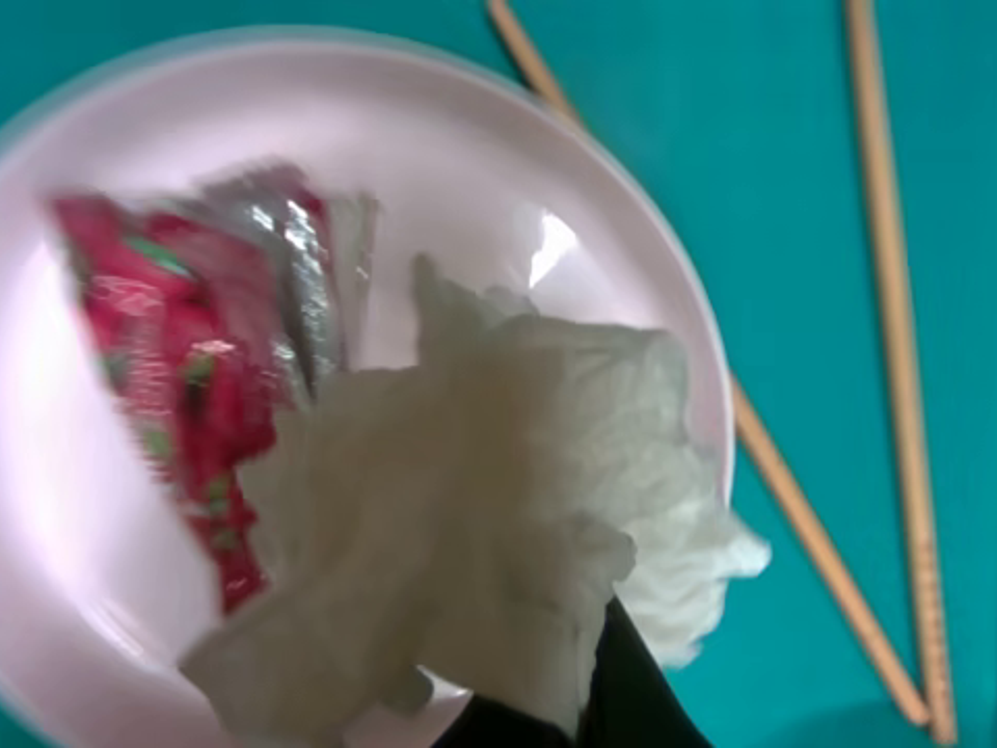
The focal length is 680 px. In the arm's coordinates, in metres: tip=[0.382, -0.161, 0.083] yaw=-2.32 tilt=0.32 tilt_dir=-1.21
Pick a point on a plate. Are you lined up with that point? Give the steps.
Plate: at (65, 580)
Where the gripper would land: (525, 446)
Offset right in the image: about -0.113 m
Offset up in the image: about -0.028 m
Image right, in the arm's axes = (cos(yaw), sin(yaw)) = (cos(-2.32), sin(-2.32)) = (-0.681, -0.732)
Image up, in the arm's axes = (-sin(yaw), cos(yaw)) = (0.732, -0.681)
Move = offset right * image right + offset up * image up = -0.113 * (-0.681, -0.732) + (-0.028) * (0.732, -0.681) = (0.056, 0.102) m
Goal = tip + move = (0.382, -0.161) + (0.056, 0.102) = (0.438, -0.059) m
Distance to move = sqrt(0.056^2 + 0.102^2) = 0.116 m
Lined up (within 0.02 m)? 0.116 >= 0.02, so no
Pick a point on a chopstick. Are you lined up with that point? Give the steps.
Chopstick: at (775, 474)
Where the gripper would land: (525, 446)
Offset right in the image: about 0.070 m
Offset up in the image: about -0.009 m
Image right, in the arm's axes = (cos(yaw), sin(yaw)) = (cos(-2.32), sin(-2.32)) = (-0.681, -0.732)
Image up, in the arm's axes = (-sin(yaw), cos(yaw)) = (0.732, -0.681)
Move = offset right * image right + offset up * image up = 0.070 * (-0.681, -0.732) + (-0.009) * (0.732, -0.681) = (-0.054, -0.045) m
Goal = tip + move = (0.382, -0.161) + (-0.054, -0.045) = (0.328, -0.206) m
Distance to move = sqrt((-0.054)^2 + (-0.045)^2) = 0.070 m
Lined up (within 0.02 m)? 0.070 >= 0.02, so no
